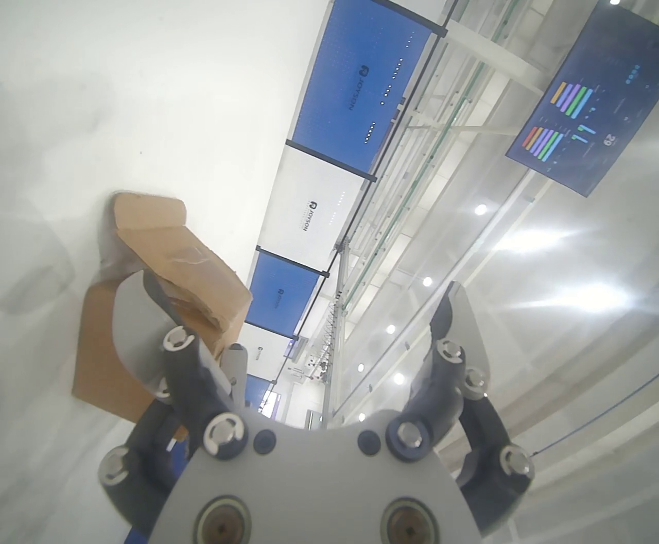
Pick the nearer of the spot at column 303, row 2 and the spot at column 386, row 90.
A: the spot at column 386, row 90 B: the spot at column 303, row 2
B

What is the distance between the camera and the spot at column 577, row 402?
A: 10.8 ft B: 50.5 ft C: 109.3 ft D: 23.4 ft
A

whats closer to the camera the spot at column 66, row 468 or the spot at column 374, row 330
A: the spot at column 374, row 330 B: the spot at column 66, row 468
B

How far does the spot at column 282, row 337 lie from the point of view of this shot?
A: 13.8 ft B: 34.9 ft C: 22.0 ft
A

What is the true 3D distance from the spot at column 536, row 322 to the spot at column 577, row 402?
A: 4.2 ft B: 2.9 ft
A

